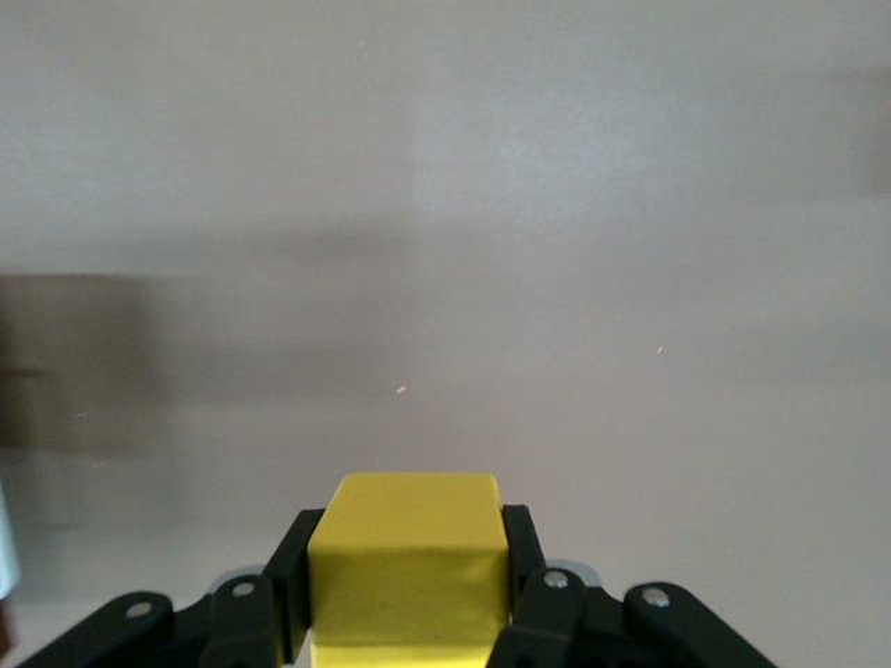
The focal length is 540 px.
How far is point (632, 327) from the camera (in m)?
0.501
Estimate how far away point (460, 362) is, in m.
0.511
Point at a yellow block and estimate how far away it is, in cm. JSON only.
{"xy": [407, 546], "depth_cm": 13.0}
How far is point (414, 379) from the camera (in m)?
0.515
